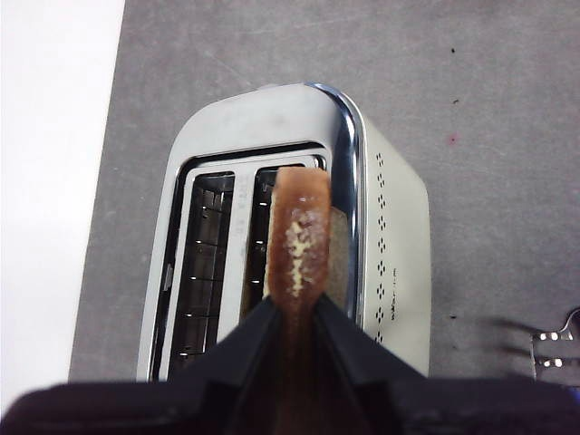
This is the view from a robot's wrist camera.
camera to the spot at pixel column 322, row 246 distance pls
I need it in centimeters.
roughly 11.7 centimeters

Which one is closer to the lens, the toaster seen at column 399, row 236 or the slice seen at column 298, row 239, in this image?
the slice

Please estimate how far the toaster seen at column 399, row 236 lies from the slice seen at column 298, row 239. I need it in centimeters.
roughly 17.8 centimeters

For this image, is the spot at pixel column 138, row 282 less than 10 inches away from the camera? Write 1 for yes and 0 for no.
0

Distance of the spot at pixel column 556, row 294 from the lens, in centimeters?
roughly 31.9 centimeters

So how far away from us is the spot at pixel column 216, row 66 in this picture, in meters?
roughly 0.565 meters

